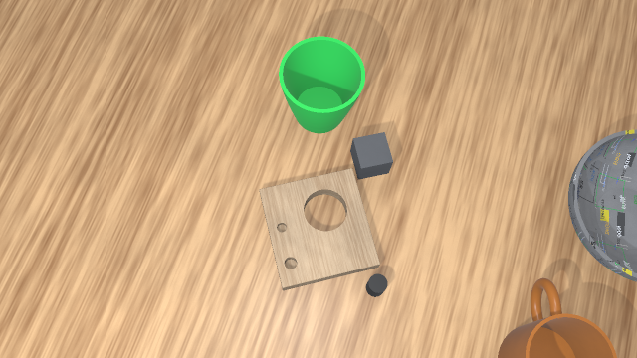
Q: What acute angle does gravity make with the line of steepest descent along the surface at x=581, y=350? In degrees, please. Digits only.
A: 0
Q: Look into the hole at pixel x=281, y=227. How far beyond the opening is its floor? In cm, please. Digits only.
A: 0.7
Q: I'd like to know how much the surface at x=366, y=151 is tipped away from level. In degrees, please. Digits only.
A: 0
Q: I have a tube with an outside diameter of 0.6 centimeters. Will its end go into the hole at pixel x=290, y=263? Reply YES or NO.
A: YES
